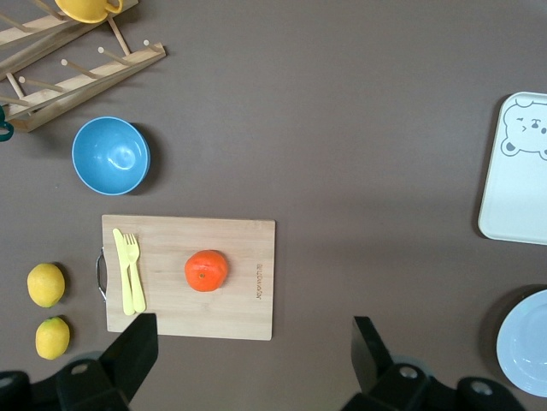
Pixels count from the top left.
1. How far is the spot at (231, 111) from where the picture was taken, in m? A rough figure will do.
0.61 m
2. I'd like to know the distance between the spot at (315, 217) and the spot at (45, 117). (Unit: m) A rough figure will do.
0.53 m
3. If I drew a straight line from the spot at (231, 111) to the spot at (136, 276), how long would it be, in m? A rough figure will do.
0.36 m
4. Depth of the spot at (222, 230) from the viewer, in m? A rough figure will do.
0.62 m
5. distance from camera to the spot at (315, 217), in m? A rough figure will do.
0.63 m
